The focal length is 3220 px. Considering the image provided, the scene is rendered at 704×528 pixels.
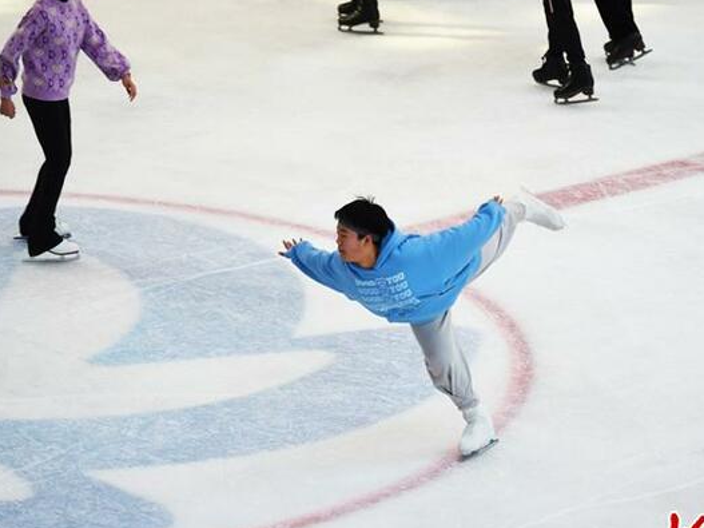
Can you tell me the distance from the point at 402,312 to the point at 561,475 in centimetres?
83

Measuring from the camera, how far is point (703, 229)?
15.8m

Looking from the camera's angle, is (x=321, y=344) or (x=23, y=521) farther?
(x=321, y=344)

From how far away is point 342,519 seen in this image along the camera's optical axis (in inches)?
403

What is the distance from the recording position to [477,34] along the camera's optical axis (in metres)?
24.5

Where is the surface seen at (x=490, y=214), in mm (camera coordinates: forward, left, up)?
(10478, -452, 161)

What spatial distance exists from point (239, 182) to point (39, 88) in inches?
115

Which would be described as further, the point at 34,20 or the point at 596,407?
the point at 34,20

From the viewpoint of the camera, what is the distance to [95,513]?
10.3 metres

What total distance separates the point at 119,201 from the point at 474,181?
204 cm

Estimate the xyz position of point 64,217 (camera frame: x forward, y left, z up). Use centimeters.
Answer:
(1617, 144, 23)

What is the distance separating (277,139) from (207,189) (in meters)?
2.04

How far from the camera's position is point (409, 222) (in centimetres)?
1613

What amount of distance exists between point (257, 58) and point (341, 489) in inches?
496

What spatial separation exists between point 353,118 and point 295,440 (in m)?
8.81

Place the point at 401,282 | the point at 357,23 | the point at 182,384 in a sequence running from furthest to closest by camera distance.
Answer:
1. the point at 357,23
2. the point at 182,384
3. the point at 401,282

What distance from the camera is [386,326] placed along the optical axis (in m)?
13.4

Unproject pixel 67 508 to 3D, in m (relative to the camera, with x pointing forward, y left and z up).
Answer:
(10.39, 0.92, -0.79)

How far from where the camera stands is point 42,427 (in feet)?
38.0

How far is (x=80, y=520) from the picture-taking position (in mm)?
10240

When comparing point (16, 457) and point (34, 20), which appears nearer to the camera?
point (16, 457)

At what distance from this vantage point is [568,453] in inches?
437

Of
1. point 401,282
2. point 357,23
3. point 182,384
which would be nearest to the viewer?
point 401,282
